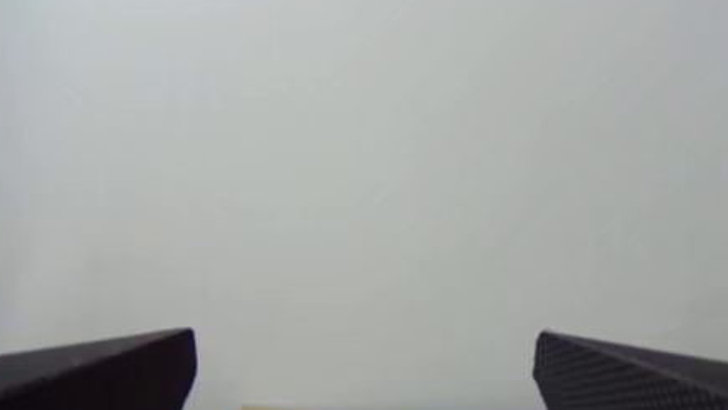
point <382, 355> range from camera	58.6 cm
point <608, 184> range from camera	54.7 cm
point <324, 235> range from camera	58.9 cm
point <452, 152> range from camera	56.7 cm
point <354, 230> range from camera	58.5 cm
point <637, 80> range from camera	53.6 cm
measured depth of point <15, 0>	63.6 cm
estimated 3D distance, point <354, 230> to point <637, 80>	33.2 cm
